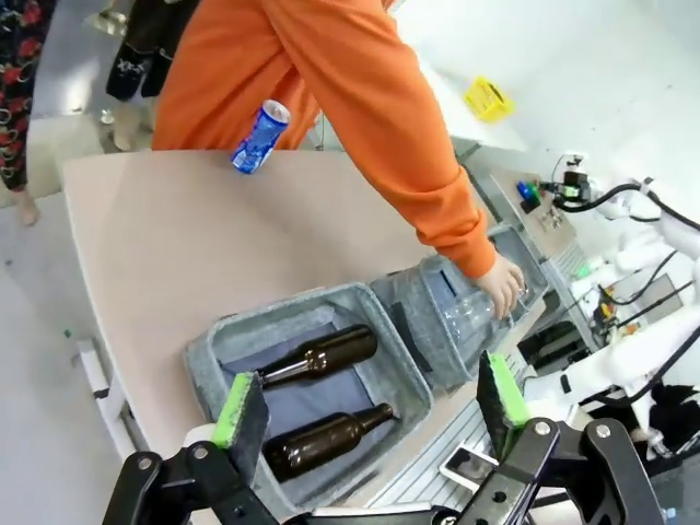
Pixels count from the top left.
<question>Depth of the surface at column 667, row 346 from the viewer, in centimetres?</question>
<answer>75.0</answer>
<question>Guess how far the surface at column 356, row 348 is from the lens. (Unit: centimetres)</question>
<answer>54.0</answer>
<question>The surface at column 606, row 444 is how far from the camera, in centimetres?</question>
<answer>8.1</answer>
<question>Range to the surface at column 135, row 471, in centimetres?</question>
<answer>8.5</answer>
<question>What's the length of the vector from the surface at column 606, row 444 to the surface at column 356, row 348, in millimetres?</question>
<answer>468</answer>
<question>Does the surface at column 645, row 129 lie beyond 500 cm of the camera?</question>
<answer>No.</answer>
